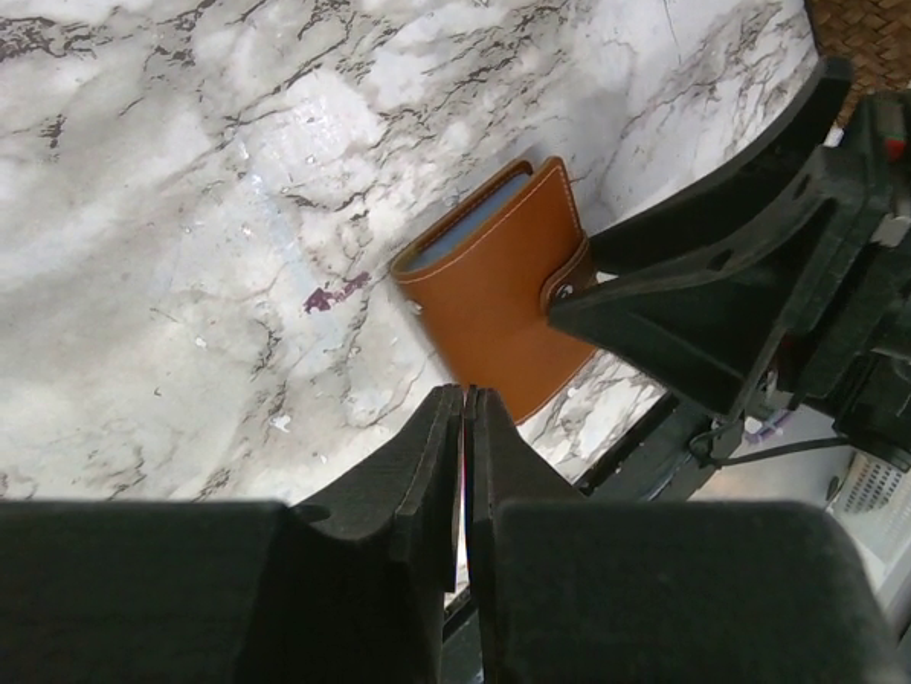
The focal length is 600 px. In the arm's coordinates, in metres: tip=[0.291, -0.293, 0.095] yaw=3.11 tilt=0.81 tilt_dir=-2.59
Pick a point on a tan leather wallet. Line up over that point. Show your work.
Tan leather wallet: at (482, 275)
Where the gripper would land: (318, 302)
Error right in the picture ≈ 0.057 m
Error up in the picture ≈ 0.001 m
Picture right, in the arm's axes = (cos(yaw), sin(yaw)) = (cos(3.11), sin(3.11)) = (-1.000, 0.032)
Picture up, in the arm's axes = (-sin(yaw), cos(yaw)) = (-0.032, -1.000)
Move = error right * picture right + error up * picture up = 0.057 * (-1.000, 0.032) + 0.001 * (-0.032, -1.000) = (-0.057, 0.001) m
Goal = tip + move = (0.291, -0.293) + (-0.057, 0.001) = (0.234, -0.292) m
Distance to move = sqrt((-0.057)^2 + 0.001^2) = 0.057 m
Already lined up (within 0.02 m)? 0.057 >= 0.02, so no
